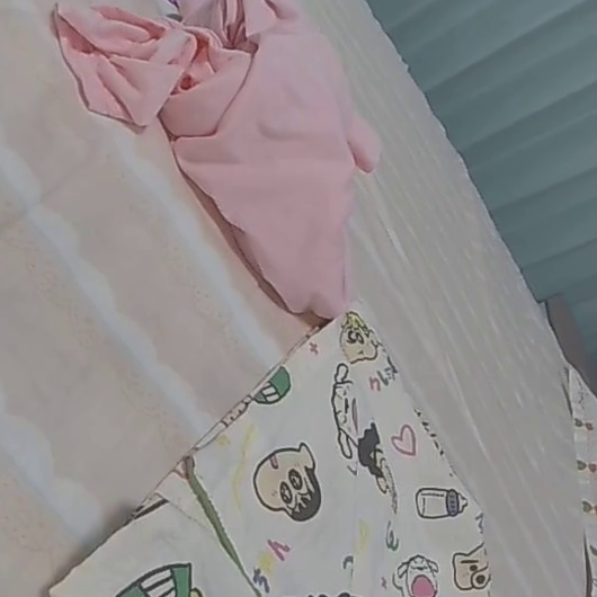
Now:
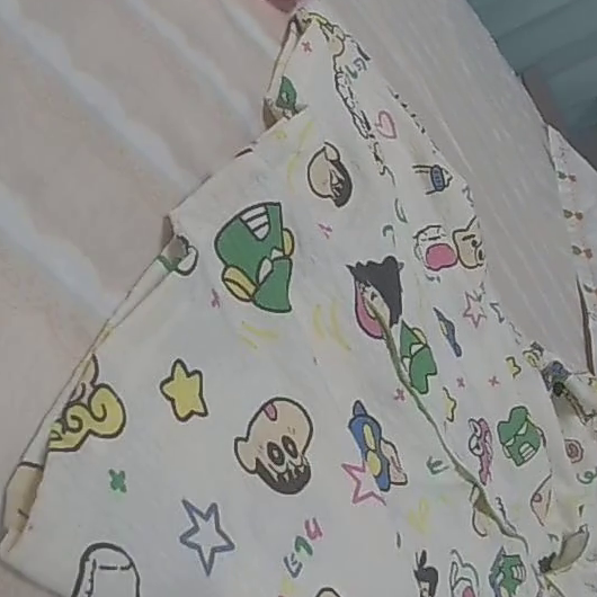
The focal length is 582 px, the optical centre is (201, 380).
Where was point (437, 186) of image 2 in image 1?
[447, 511]
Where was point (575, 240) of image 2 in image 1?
[586, 495]
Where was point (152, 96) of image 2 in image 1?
[143, 495]
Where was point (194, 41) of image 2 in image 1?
[204, 401]
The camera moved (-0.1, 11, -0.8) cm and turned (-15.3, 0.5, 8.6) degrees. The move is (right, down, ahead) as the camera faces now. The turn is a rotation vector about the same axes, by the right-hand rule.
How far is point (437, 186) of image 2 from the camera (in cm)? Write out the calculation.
Same point in image 1: (447, 511)
Lens distortion: too large to triangulate
Estimated depth ≈ 41.2 cm
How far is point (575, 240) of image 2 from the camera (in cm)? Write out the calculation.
Same point in image 1: (586, 495)
Lens distortion: too large to triangulate
Estimated depth ≈ 94.3 cm
